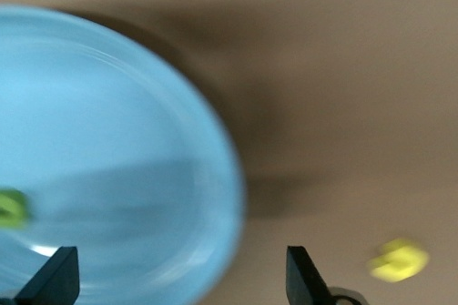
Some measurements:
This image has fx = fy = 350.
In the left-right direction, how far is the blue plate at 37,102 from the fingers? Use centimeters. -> The arm's lateral step to align the jaws with the blue plate at 37,102 is 8 cm left.
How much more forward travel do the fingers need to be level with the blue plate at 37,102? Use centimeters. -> In the pointing direction, the distance still to close between the jaws and the blue plate at 37,102 is 2 cm.
